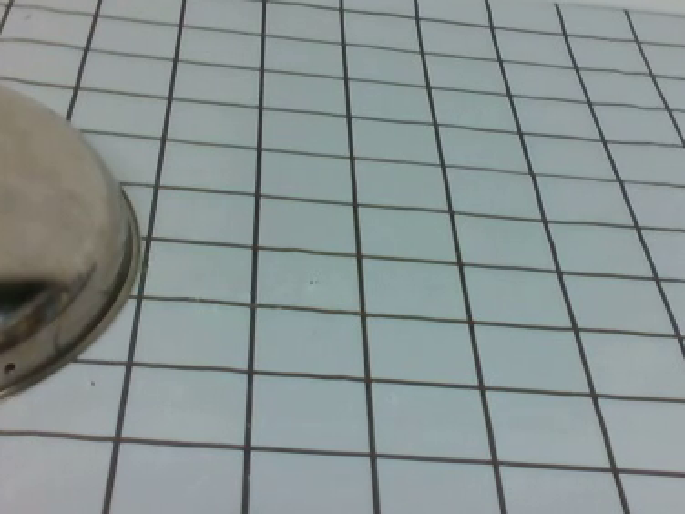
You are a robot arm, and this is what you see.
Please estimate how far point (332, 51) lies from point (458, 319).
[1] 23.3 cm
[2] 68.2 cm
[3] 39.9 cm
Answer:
[1] 23.3 cm
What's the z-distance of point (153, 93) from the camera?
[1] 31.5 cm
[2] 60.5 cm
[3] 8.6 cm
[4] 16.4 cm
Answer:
[2] 60.5 cm
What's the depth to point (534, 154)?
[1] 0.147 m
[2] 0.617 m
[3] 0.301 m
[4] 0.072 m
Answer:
[2] 0.617 m
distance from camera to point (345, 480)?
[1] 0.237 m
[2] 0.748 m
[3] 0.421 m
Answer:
[3] 0.421 m
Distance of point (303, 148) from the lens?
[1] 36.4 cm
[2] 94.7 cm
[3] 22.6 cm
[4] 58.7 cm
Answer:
[4] 58.7 cm
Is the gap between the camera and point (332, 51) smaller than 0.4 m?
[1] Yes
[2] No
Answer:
[2] No
